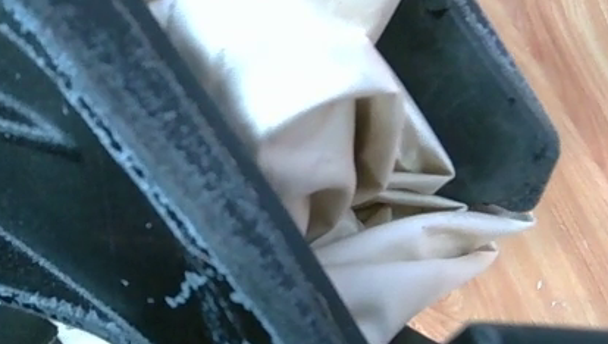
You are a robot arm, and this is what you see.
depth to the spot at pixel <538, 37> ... 0.344 metres
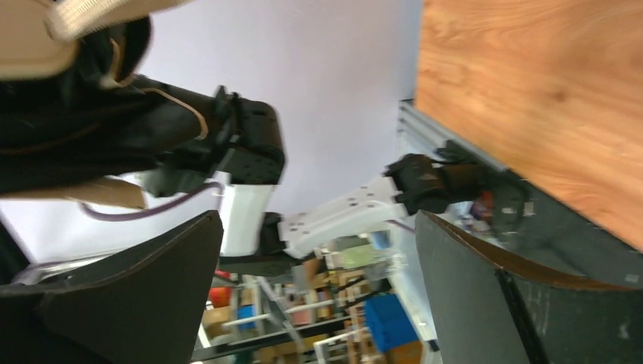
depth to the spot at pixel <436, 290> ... 0.113 metres
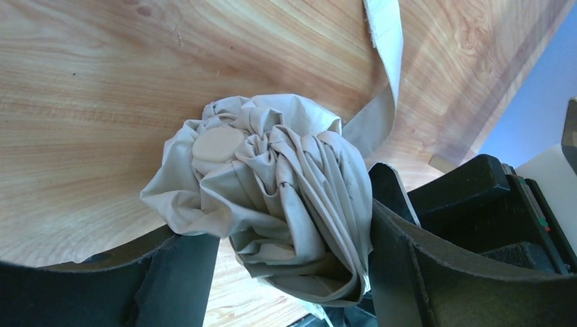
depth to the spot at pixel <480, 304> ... 0.055 metres
